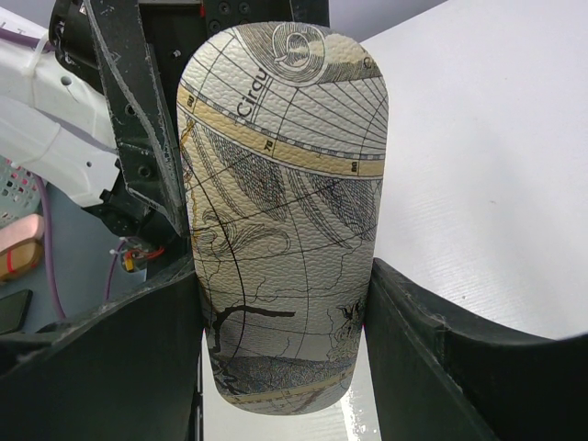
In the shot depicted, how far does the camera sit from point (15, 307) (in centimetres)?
63.7

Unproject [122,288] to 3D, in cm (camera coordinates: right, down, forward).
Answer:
(-26.8, 11.3, 56.9)

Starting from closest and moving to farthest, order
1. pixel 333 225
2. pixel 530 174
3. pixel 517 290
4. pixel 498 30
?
pixel 333 225, pixel 517 290, pixel 530 174, pixel 498 30

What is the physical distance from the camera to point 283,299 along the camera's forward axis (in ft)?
0.382

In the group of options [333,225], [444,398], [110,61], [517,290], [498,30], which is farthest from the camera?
[498,30]

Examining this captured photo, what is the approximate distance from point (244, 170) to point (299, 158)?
0.61 inches

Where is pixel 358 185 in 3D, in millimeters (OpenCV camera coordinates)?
(20, -10, 107)

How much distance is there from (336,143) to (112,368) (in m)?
0.076

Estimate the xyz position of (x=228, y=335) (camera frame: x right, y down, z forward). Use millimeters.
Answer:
(-21, 40, 121)

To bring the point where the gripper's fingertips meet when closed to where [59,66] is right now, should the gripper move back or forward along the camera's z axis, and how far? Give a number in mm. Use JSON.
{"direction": "forward", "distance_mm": 125}

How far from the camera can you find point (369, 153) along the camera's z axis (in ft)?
0.345

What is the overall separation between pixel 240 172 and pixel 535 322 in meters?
0.340

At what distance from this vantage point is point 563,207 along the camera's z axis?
0.356 m

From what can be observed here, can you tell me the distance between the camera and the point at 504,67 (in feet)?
1.513

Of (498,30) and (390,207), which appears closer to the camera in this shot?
(390,207)

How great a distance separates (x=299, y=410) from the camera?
137 mm

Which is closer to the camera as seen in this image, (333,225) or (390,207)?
(333,225)

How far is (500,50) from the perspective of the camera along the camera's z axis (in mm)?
476

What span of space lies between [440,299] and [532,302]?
30.5 centimetres

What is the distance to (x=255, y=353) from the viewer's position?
0.124 metres

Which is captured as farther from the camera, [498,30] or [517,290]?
[498,30]

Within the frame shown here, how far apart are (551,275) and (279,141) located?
348 millimetres

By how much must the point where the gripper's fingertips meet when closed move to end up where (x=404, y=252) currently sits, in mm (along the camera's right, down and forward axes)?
(129, 20, 255)

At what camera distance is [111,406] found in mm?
67

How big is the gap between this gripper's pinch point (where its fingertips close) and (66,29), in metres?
0.198

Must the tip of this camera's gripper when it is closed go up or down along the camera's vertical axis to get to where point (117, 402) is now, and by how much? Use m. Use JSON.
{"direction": "down", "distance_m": 0.017}

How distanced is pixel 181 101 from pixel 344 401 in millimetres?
349
